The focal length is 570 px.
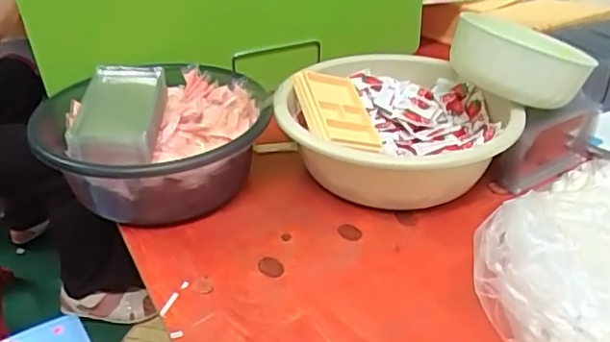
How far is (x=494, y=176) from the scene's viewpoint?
690 millimetres

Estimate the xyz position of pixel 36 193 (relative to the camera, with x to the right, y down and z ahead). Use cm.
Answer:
(-51.0, 4.3, 108.4)

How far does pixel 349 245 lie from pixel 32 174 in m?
0.71

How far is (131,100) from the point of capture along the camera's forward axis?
0.73 metres

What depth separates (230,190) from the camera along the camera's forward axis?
0.64 m

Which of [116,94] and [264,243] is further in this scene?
[116,94]

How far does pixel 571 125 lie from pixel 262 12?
0.42m

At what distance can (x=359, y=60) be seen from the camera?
77.8 centimetres

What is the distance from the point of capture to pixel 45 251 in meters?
1.50

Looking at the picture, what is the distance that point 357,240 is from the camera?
61.2 cm

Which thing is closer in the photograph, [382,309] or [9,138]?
[382,309]

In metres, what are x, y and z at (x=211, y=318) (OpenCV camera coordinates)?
(-0.085, 0.134, 0.518)

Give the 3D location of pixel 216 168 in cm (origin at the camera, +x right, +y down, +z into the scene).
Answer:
(-9.2, -0.2, 59.3)

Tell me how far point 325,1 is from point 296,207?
255mm

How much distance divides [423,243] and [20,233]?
1295mm

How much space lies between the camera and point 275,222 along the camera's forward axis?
64.2cm

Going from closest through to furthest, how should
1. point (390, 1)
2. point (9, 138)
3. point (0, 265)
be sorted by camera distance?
point (390, 1) < point (9, 138) < point (0, 265)

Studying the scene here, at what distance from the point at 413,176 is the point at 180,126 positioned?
0.28 meters

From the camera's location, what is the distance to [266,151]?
77.3 cm

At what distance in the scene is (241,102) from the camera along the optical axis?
70.6 cm

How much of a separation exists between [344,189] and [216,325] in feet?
0.68

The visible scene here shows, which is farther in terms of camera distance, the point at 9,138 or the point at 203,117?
the point at 9,138

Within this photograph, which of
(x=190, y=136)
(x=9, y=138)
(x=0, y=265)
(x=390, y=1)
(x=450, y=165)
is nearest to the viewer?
(x=450, y=165)
